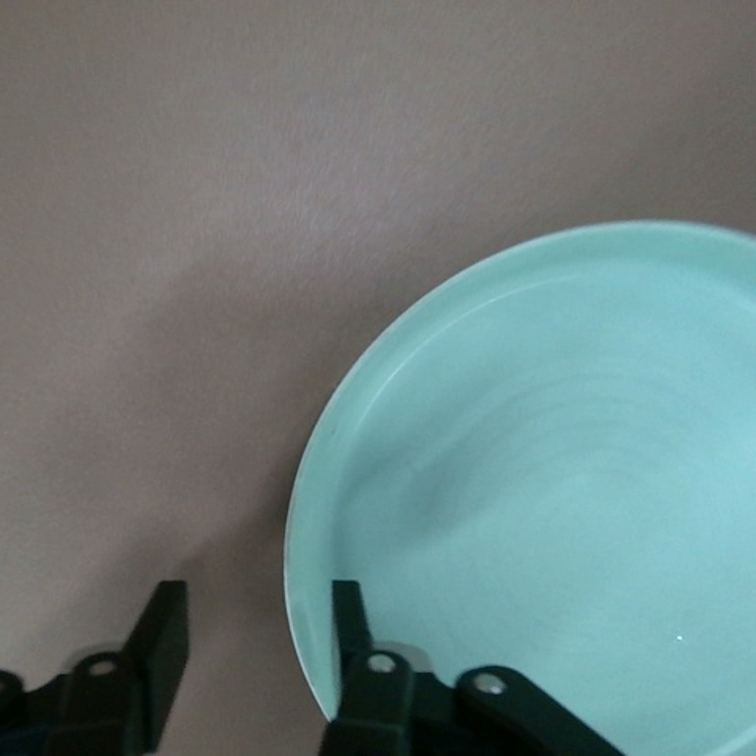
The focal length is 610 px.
<question>How far are the tips of the gripper jaws from the green plate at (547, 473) (m)? No need to be exact.</question>
<answer>0.09 metres from the fingertips.</answer>
